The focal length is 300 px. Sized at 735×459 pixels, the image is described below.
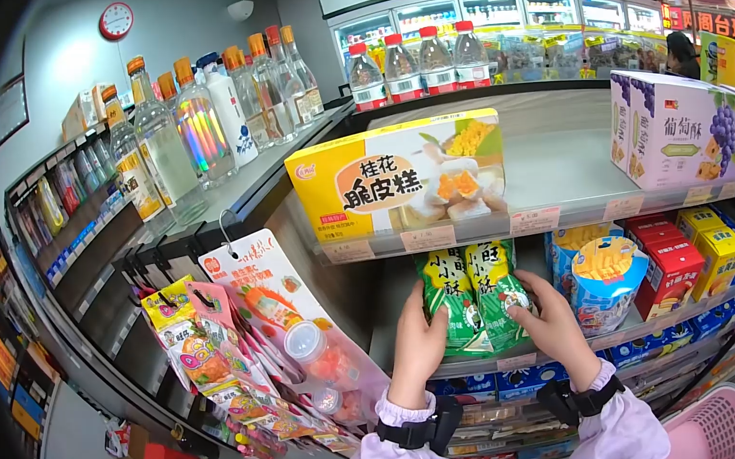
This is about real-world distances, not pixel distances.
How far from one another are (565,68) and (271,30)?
27.32 inches

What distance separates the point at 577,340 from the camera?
241mm

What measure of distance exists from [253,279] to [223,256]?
3.5 cm

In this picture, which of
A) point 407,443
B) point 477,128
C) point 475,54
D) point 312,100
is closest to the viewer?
point 477,128

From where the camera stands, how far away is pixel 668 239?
0.820 ft

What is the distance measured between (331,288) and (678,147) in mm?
489

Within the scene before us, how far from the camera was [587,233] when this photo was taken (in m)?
0.336

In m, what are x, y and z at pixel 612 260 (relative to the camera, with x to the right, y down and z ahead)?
(0.313, 0.039, 0.283)

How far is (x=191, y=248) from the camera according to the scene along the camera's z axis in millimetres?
260

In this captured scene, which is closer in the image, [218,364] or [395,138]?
[395,138]

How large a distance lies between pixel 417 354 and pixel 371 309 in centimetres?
24.1

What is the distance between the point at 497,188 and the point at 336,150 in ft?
0.519

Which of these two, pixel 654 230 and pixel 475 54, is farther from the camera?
pixel 475 54

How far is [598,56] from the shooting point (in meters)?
0.469

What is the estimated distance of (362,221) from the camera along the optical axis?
31.4cm

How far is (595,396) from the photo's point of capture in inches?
8.01

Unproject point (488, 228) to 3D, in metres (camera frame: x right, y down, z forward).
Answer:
(0.123, -0.002, 0.284)

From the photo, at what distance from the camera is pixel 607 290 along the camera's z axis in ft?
0.848

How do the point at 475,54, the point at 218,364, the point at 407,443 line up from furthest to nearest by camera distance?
1. the point at 475,54
2. the point at 218,364
3. the point at 407,443

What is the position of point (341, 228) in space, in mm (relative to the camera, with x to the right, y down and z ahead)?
(-29, -1, 327)

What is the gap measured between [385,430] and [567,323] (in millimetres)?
231

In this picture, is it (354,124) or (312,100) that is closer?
(354,124)

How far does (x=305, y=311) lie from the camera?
0.887 ft
